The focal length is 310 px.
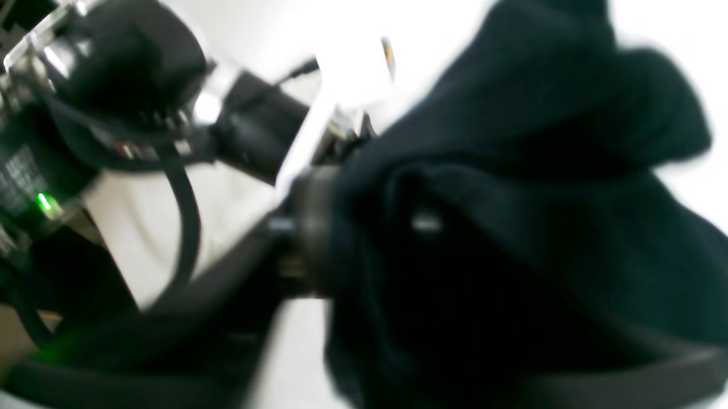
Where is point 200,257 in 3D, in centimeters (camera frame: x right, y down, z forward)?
(-17.0, 5.5, 32.2)

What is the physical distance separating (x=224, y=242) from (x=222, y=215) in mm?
32

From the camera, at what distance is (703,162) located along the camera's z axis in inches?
7.96

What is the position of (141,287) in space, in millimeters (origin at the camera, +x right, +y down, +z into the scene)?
(-240, 89, 333)

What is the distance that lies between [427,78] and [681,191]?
0.212 m

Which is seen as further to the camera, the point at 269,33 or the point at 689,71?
the point at 269,33

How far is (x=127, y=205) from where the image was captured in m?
0.384

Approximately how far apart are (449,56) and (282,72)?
0.195 metres

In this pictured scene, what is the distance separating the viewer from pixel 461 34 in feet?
1.015

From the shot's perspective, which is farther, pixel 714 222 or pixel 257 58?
pixel 257 58

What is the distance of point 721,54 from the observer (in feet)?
0.752

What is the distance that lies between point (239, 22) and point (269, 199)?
0.944ft

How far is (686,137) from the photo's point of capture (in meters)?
0.200

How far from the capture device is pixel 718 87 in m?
0.223

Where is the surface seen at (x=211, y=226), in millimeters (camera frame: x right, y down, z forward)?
(-163, 23, 331)

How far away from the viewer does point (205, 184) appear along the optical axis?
35.3cm

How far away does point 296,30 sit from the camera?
0.390 metres

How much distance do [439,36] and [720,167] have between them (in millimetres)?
246

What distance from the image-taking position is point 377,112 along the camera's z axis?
12.25 inches

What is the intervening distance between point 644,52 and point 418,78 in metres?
0.182
